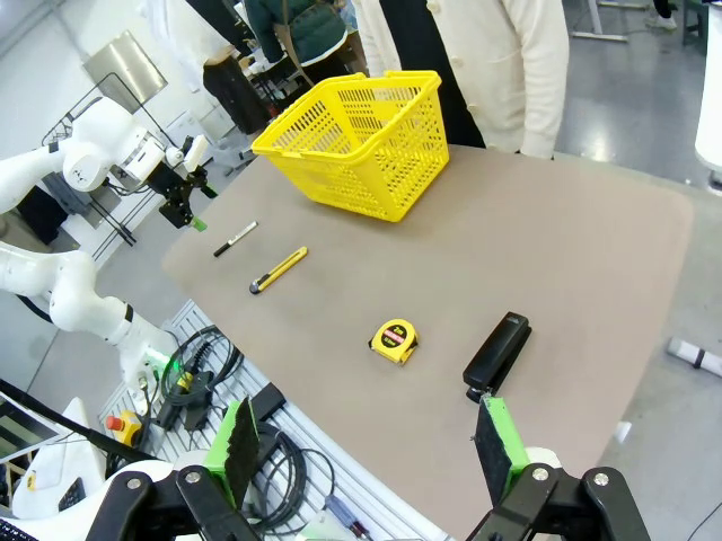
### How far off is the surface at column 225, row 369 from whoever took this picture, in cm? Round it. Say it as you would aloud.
ninety centimetres

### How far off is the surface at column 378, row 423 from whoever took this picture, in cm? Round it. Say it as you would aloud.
fifty-three centimetres

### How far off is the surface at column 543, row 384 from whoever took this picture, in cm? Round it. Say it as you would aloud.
forty-five centimetres

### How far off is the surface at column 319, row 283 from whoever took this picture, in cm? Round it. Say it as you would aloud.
seventy-four centimetres

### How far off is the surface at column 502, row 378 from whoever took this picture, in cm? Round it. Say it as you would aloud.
forty-eight centimetres

